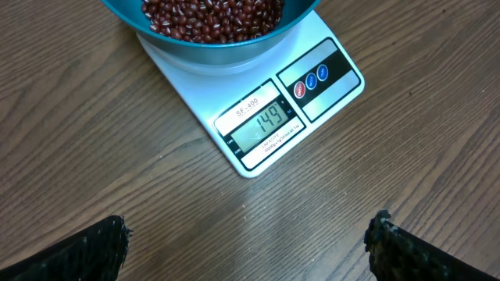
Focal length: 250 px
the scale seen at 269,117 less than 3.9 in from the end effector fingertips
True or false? false
